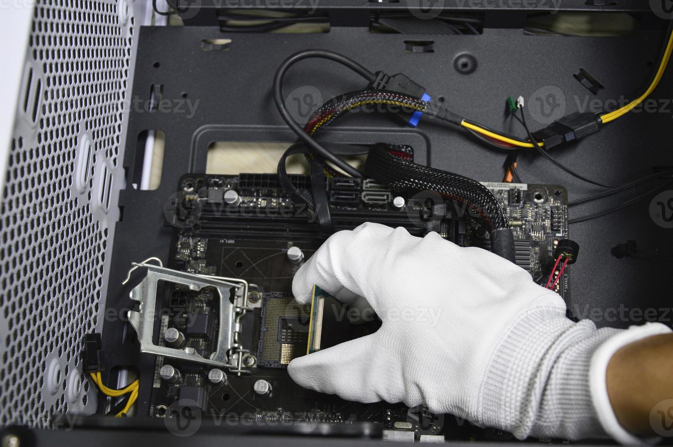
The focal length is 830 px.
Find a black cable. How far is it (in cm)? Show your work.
Location: (299, 127)
Edges: (307, 49), (326, 160)
Span in pixels = √((326 - 307)² + (160 - 49)²) = 113 px
True span ≈ 6.5 cm
Distance = focal length · true span / span in pixels = 830 · 6.5 / 113 = 47.7 cm
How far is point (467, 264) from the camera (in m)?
0.420
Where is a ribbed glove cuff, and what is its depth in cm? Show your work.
Location: (543, 377)
Edges: (523, 438), (563, 308)
Span in pixels = √((563 - 523)² + (438 - 308)²) = 136 px
True span ≈ 6.2 cm
Distance = focal length · true span / span in pixels = 830 · 6.2 / 136 = 37.8 cm
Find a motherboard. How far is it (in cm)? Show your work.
Location: (270, 308)
Edges: (156, 331), (566, 217)
Span in pixels = √((566 - 156)² + (331 - 217)²) = 426 px
True span ≈ 24.4 cm
Distance = focal length · true span / span in pixels = 830 · 24.4 / 426 = 47.5 cm
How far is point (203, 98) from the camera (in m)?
0.520
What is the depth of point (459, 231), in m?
0.473
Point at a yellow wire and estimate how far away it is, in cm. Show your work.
Location: (497, 136)
Edges: (460, 123), (543, 145)
Span in pixels = √((543 - 460)² + (145 - 123)²) = 86 px
True span ≈ 5.1 cm
Distance = focal length · true span / span in pixels = 830 · 5.1 / 86 = 49.2 cm
